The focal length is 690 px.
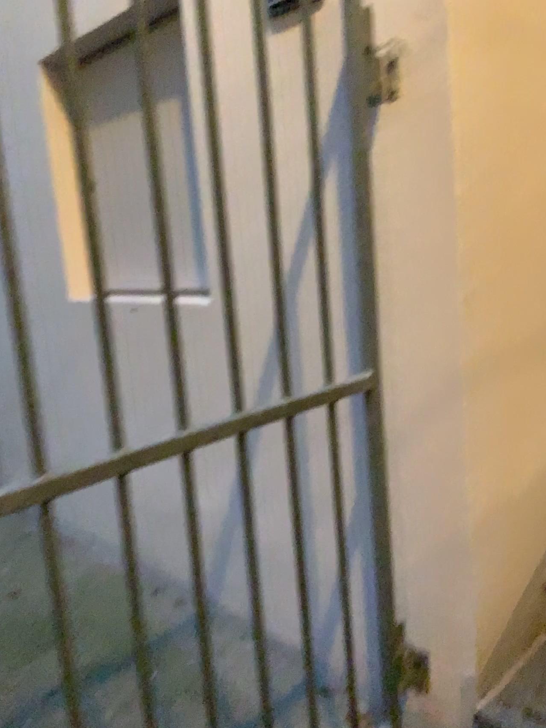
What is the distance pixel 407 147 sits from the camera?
4.58 feet

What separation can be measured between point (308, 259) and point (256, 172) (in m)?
0.27

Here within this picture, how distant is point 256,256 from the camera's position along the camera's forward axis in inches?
71.7

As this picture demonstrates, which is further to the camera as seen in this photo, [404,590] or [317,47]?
[404,590]

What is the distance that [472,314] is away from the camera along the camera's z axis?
1.45 m

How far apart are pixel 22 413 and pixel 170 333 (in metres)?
1.42

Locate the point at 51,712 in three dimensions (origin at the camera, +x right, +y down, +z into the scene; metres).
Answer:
(-0.57, 0.89, 1.78)

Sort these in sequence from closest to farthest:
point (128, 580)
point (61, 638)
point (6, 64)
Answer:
point (128, 580), point (61, 638), point (6, 64)

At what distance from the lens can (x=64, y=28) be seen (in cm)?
233

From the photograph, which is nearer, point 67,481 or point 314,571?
point 67,481

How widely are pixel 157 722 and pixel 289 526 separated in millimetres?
582

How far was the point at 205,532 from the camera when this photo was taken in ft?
6.50

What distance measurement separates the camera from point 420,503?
1.56 meters

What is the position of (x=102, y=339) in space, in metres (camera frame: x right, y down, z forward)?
(-0.30, -0.04, 1.20)

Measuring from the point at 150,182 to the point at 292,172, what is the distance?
58 centimetres

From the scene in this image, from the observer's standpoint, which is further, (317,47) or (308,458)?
(308,458)

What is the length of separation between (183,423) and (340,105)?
114 cm

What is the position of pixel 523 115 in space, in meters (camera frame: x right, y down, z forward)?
(0.54, -0.54, 1.49)

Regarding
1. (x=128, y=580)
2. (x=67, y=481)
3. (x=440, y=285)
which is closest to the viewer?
(x=67, y=481)

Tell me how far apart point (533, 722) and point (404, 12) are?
1465 mm

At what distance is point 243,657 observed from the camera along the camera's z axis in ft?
6.18

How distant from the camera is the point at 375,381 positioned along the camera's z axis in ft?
5.23

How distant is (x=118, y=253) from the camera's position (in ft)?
7.88
